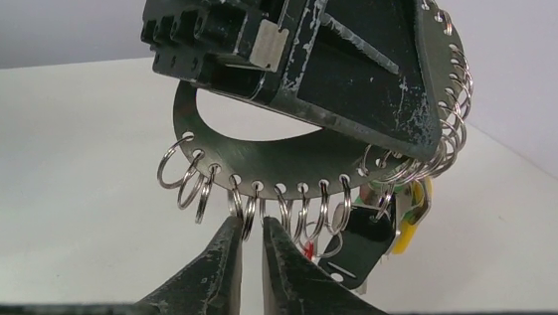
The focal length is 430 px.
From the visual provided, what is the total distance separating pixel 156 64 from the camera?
0.127m

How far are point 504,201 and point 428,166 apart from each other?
0.426m

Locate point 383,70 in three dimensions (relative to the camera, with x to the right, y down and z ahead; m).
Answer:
(0.031, -0.026, 0.129)

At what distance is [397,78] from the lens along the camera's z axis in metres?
0.133

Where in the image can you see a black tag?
[358, 235]

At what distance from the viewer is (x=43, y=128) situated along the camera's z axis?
425 mm

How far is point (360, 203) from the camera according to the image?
6.52 inches

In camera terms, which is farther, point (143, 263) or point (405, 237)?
point (143, 263)

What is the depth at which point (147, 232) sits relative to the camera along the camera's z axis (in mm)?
352

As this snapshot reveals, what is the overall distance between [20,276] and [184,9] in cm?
27.5

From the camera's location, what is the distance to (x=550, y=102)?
1.936 ft

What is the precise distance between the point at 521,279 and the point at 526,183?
19.7 centimetres

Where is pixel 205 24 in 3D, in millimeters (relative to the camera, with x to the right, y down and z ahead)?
(-16, -28, 90)

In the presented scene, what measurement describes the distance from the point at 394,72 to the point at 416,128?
23 millimetres

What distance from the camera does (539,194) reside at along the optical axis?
0.560 metres

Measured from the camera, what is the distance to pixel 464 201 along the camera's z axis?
50.7 centimetres

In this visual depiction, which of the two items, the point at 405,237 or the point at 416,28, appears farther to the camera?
the point at 405,237

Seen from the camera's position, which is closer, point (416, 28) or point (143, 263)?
point (416, 28)
